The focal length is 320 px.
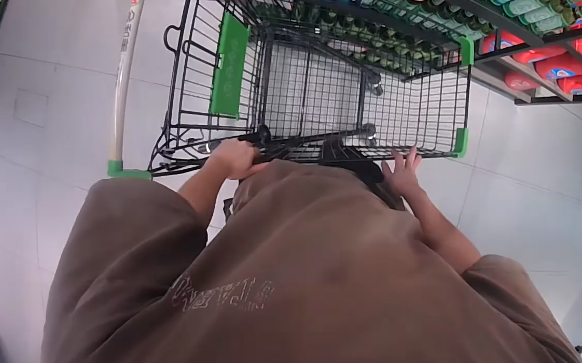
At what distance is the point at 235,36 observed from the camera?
75.5 cm

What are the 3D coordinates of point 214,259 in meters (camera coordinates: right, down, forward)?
(-0.070, 0.070, 0.277)

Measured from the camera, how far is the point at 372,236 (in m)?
0.362

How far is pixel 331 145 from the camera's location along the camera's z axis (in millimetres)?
1524

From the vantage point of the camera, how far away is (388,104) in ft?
4.624

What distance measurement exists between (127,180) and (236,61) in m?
0.566

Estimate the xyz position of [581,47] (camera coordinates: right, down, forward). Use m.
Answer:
(0.867, -0.393, 0.596)

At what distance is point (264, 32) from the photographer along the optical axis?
0.988 metres

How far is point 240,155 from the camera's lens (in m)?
0.644

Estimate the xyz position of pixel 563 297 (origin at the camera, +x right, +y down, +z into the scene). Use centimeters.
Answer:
(215.3, 101.3, 176.2)

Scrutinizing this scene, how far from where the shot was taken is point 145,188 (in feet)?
1.112

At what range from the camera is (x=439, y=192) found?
63.52 inches

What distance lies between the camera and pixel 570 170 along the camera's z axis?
1459 millimetres
